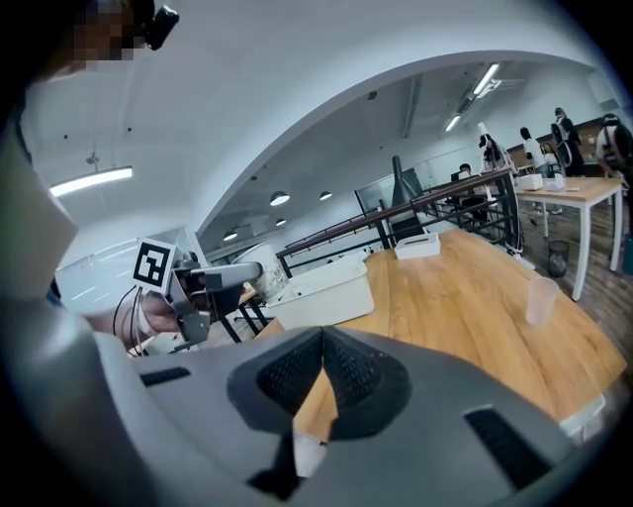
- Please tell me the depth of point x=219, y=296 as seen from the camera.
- Somewhere near 20.9 cm.
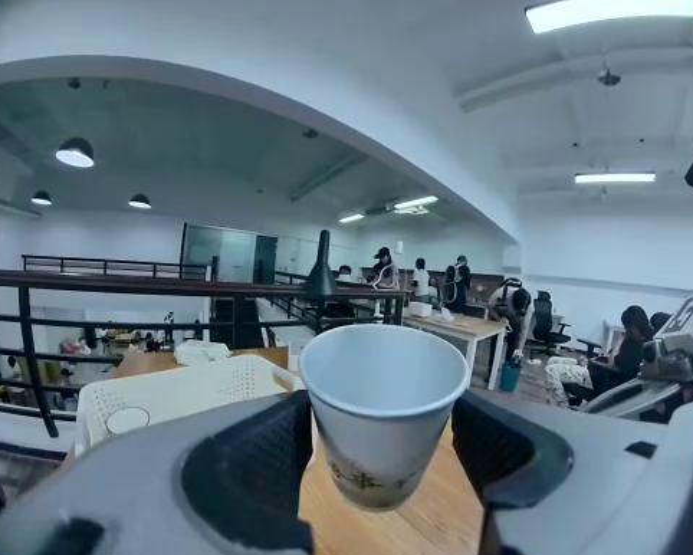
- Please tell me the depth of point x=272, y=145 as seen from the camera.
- Somewhere near 381.6 cm.
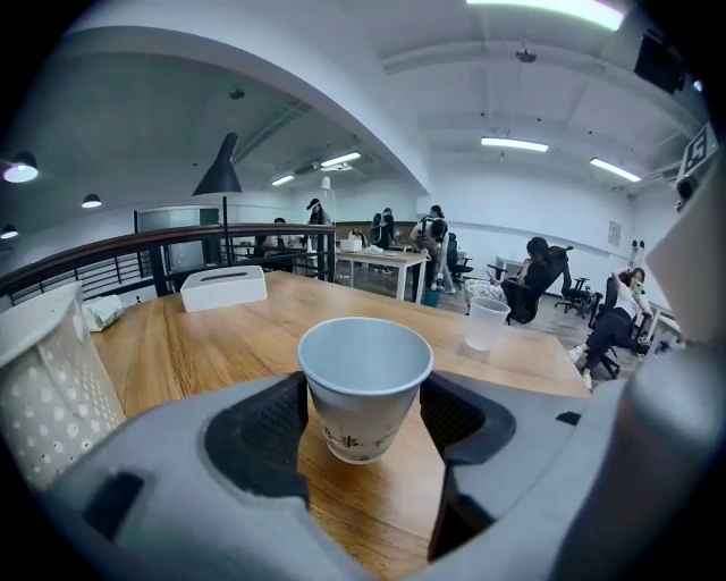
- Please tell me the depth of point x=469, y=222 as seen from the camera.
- Somewhere near 351.0 cm.
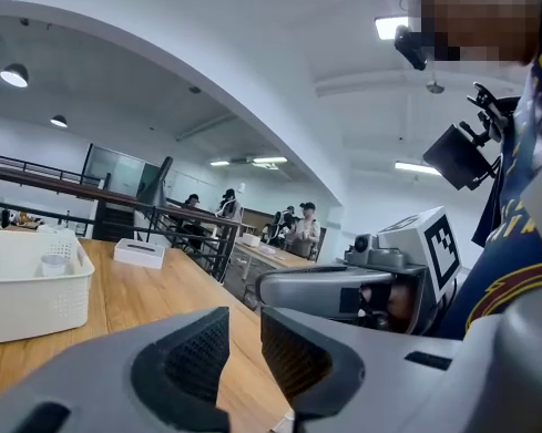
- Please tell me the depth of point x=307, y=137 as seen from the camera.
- Somewhere near 256.4 cm.
